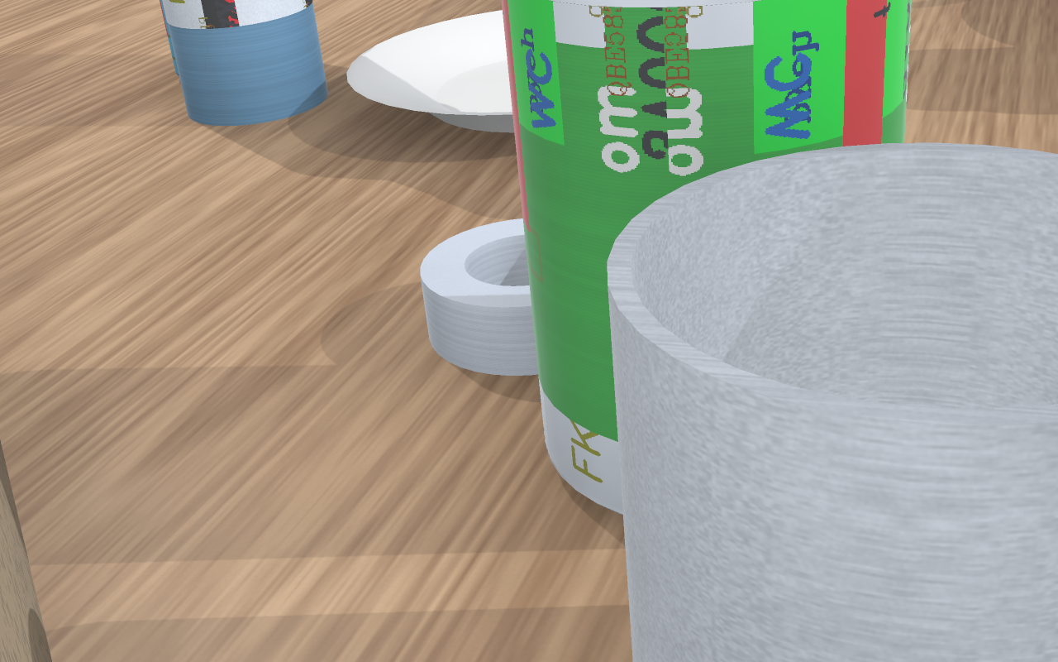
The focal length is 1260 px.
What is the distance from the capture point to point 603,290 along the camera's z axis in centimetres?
22.8

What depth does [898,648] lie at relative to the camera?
135mm

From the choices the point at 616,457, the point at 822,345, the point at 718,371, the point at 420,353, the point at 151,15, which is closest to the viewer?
the point at 718,371

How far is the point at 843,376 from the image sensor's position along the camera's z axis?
0.204 metres

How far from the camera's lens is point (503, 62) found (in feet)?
1.799

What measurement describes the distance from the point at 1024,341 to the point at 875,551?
75 mm

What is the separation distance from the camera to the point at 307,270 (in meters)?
0.380

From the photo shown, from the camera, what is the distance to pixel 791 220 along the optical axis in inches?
7.48

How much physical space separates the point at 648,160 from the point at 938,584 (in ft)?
0.331

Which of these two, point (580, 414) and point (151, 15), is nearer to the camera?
point (580, 414)

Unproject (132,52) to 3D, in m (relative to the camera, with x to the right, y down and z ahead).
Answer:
(-0.202, -0.141, 0.641)

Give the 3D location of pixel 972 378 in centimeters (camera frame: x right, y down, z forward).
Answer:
(7.0, 0.7, 19.9)

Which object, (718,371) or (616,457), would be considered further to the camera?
(616,457)

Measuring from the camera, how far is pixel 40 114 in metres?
0.556

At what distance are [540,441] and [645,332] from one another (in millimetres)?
144

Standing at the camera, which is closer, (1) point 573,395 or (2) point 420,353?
(1) point 573,395

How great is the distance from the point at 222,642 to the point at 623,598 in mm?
75

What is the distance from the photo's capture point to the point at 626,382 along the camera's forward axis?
152 millimetres

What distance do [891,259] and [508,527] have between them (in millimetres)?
101

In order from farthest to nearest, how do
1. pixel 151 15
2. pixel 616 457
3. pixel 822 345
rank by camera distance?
pixel 151 15
pixel 616 457
pixel 822 345

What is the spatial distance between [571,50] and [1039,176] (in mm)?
77

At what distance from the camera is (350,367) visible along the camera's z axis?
323 mm

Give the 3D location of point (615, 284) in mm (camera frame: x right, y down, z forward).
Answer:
(11, -6, 154)
